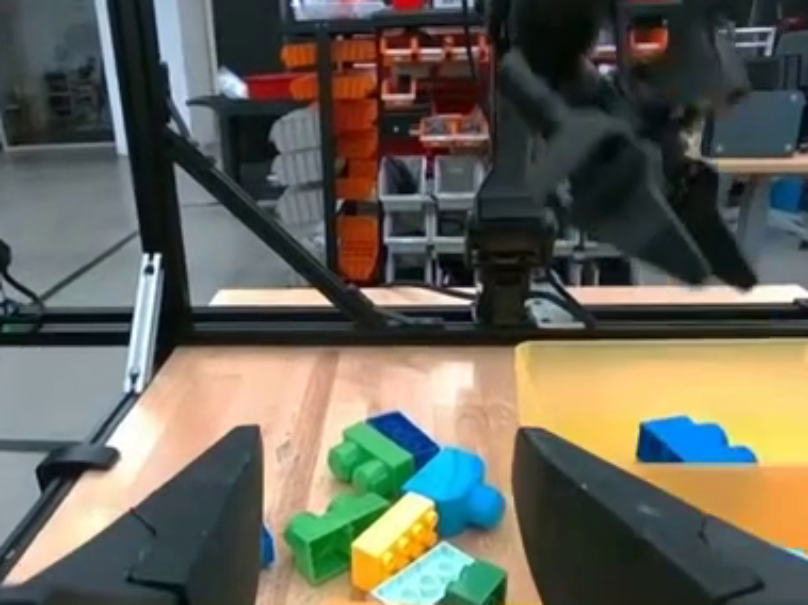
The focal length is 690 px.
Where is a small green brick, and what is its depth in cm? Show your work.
Position in the image: (318, 535)
Endpoints: (295, 555), (378, 516)
Size in the image = √((378 − 295)² + (555 − 516)²) = 92 px
Physical size ≈ 5.7 cm
Distance = focal length × physical size / size in the image = 690 × 5.7 / 92 = 42.8 cm
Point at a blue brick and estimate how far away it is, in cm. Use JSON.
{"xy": [391, 422], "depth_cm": 54.2}
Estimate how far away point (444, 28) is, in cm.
229.9
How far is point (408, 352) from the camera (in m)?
0.722
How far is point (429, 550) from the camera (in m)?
0.435
